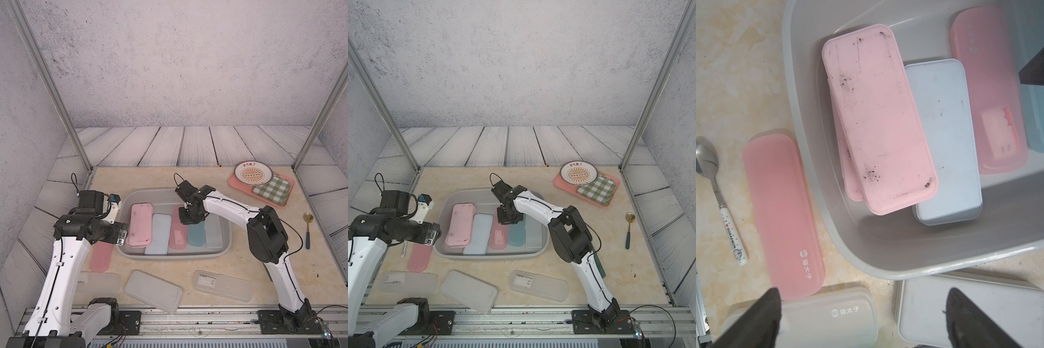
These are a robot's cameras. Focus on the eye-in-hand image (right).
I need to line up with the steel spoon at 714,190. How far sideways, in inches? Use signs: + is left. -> 8.1
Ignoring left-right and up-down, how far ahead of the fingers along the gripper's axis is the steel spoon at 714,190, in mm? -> 186
